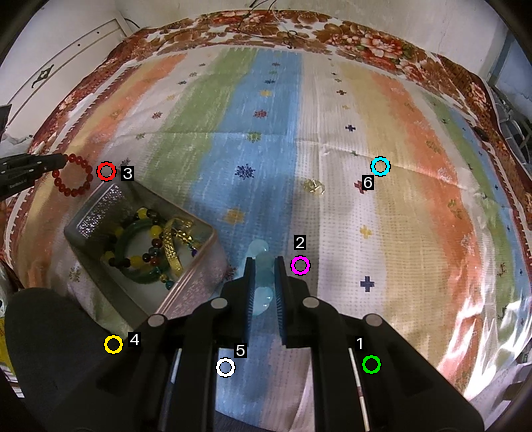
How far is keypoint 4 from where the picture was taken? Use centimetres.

13.7 cm

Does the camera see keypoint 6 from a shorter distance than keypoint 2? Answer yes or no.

No

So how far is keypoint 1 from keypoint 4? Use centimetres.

23.3 cm

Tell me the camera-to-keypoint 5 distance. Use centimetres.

13.8 cm

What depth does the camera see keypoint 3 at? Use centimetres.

24.4 cm

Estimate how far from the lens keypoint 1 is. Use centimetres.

4.7 cm

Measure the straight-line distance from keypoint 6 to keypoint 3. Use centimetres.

41.2 cm

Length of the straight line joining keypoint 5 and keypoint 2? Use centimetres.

11.9 cm

